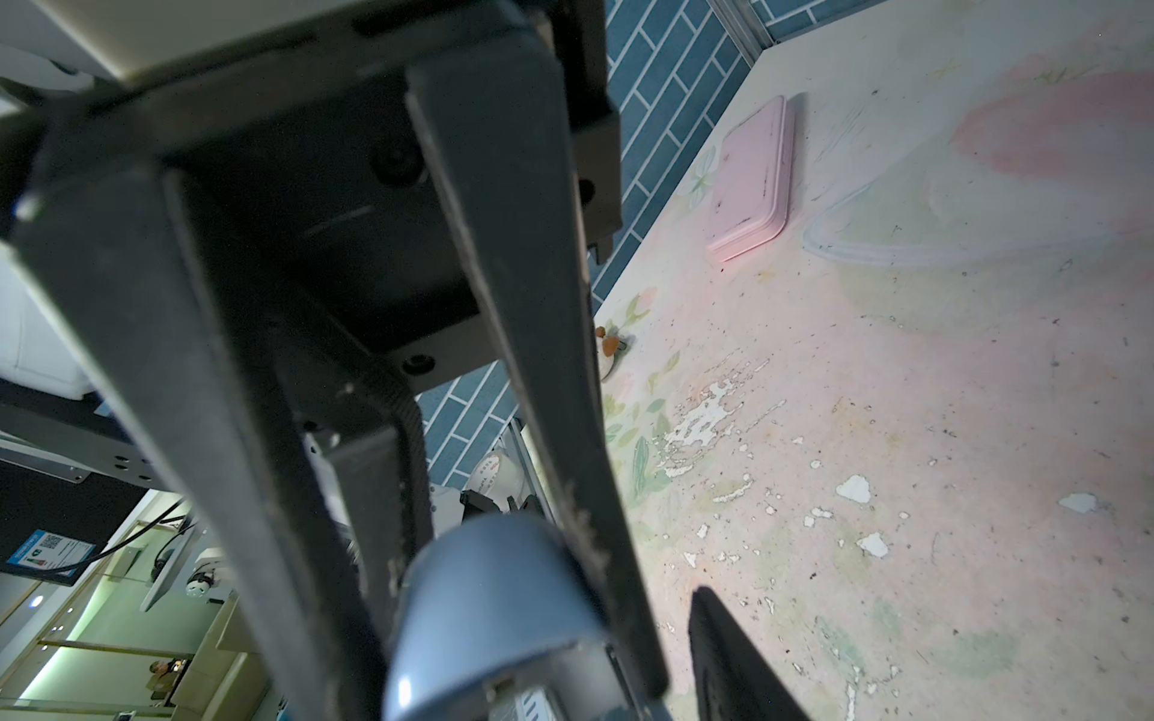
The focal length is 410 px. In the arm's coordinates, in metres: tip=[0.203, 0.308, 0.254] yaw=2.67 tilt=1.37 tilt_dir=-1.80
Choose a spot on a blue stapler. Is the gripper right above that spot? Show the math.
Blue stapler: at (493, 599)
Where the gripper would land: (934, 719)
Error right in the image ≈ 0.024 m (measured parallel to the ground, though from here the point appears left of the landing spot)
Error up in the image ≈ -0.011 m (measured parallel to the ground, though from here the point appears above the landing spot)
Image right, in the arm's axes = (cos(yaw), sin(yaw)) = (cos(2.67), sin(2.67)) = (-0.891, 0.454)
Image up, in the arm's axes = (-sin(yaw), cos(yaw)) = (-0.454, -0.891)
Move = error right × image right + error up × image up = 0.024 × (-0.891, 0.454) + (-0.011) × (-0.454, -0.891) = (-0.016, 0.021) m
Target = tip + move = (0.203, 0.308) + (-0.016, 0.021) = (0.187, 0.329) m
Length of the move = √((-0.016)² + 0.021²) = 0.026 m
Lined up (within 0.02 m)? 0.026 ≥ 0.02, so no
